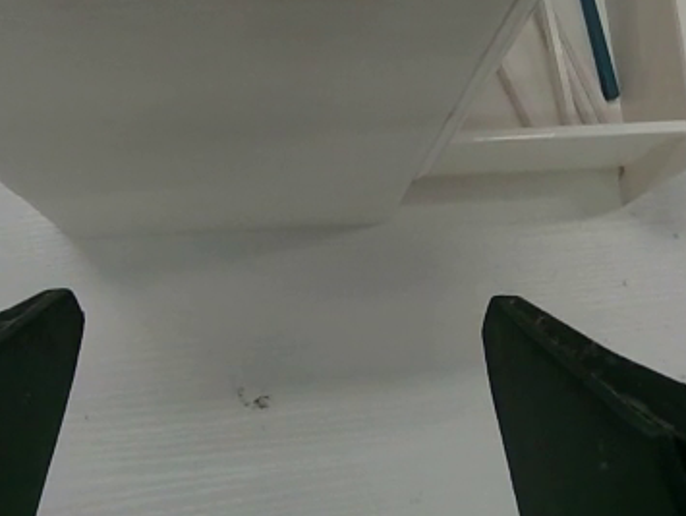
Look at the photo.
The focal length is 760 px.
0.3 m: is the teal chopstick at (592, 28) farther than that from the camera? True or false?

True

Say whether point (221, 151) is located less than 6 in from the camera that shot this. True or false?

False

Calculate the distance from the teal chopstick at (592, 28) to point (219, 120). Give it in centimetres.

Straight line: 27.0 cm.

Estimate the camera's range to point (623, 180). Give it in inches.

It's roughly 15.8 in from the lens.

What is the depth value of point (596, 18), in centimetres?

Around 41.7 cm.

